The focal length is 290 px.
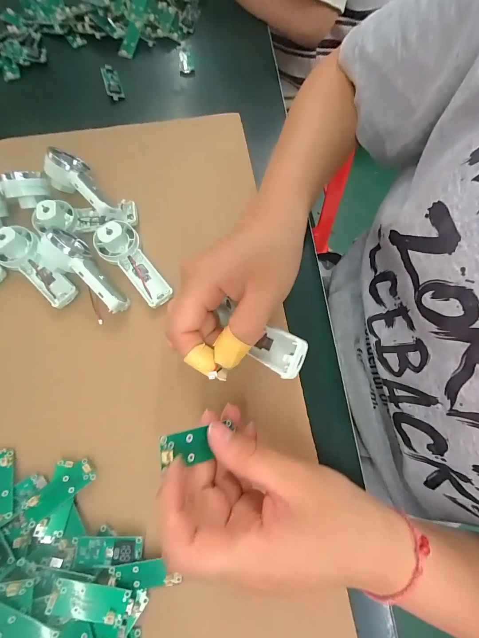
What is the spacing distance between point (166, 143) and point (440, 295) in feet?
1.001

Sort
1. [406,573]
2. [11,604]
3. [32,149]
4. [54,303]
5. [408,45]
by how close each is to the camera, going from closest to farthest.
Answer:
[406,573] → [11,604] → [408,45] → [54,303] → [32,149]

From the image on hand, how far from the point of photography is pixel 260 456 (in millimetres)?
156

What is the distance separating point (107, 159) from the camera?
0.318 metres

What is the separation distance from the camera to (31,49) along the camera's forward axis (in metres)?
0.357

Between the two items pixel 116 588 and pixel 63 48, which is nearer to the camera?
pixel 116 588

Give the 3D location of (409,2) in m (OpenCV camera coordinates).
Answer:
(0.116, -0.215, 0.198)

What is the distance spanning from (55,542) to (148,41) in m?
0.542

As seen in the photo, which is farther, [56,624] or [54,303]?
[54,303]

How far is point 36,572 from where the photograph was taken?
0.189 meters

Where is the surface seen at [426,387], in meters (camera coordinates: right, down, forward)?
(0.129, 0.047, 0.201)

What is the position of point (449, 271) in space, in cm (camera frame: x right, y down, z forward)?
(12.5, -2.8, 17.3)

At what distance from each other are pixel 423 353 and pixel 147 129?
0.356m

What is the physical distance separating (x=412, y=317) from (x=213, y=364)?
15.0 cm

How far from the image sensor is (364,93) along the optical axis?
0.240 m

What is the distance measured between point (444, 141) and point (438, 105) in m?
0.031

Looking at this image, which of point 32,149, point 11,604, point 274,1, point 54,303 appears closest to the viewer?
point 11,604

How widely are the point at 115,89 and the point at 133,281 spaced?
10.10 inches

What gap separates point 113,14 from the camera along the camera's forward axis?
1.228 ft

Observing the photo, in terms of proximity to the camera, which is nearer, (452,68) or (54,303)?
(452,68)

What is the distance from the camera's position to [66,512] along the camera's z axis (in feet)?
0.695

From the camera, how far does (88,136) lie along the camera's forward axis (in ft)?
1.075

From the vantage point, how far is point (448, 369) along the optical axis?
0.186m
